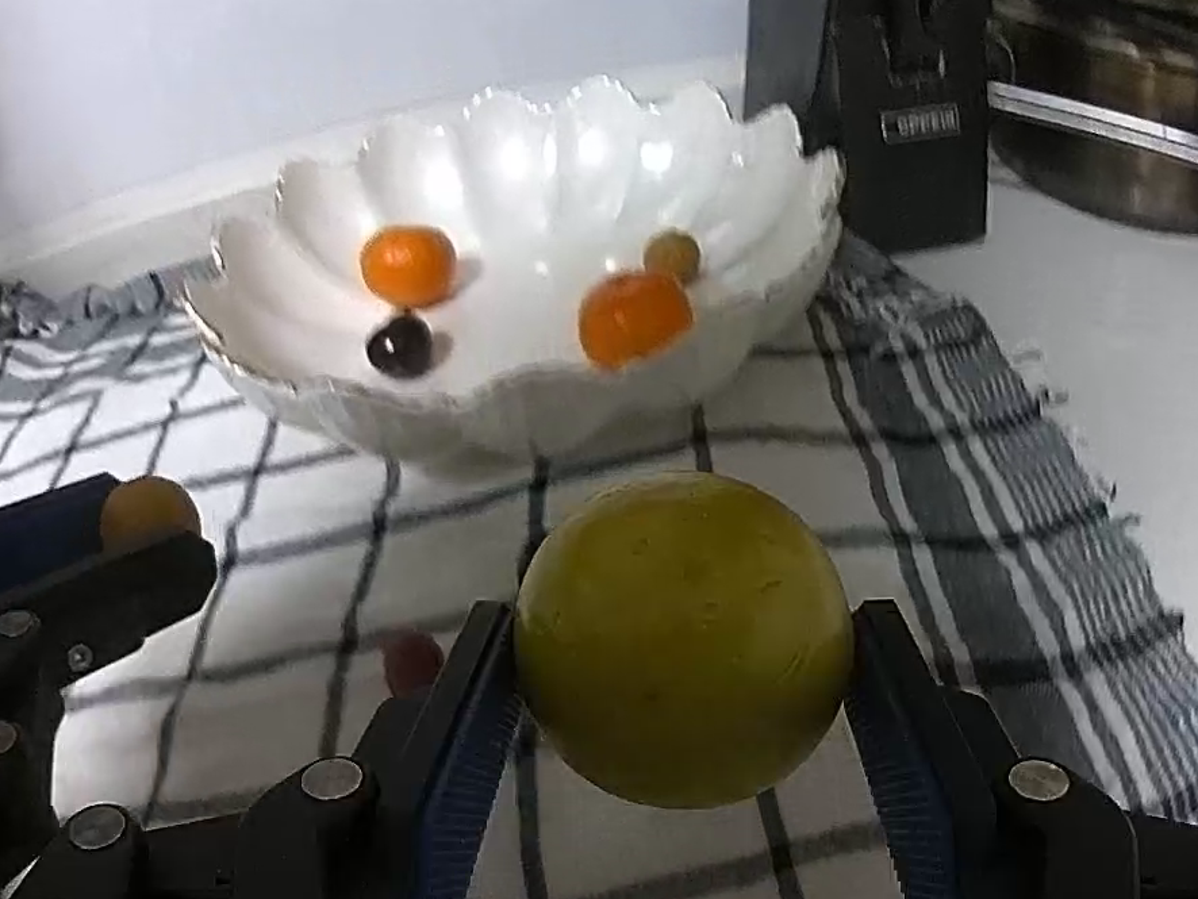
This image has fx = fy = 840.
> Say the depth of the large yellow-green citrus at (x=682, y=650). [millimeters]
96
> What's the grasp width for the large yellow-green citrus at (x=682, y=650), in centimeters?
4.4
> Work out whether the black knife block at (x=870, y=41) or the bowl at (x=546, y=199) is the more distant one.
bowl
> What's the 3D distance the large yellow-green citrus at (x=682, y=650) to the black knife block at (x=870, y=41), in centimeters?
32.7
